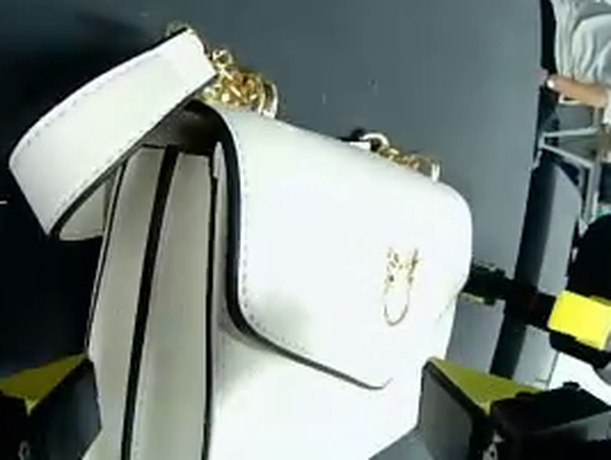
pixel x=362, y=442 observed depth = 189mm
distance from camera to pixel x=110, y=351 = 123mm
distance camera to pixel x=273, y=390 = 125mm
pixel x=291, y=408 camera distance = 134mm
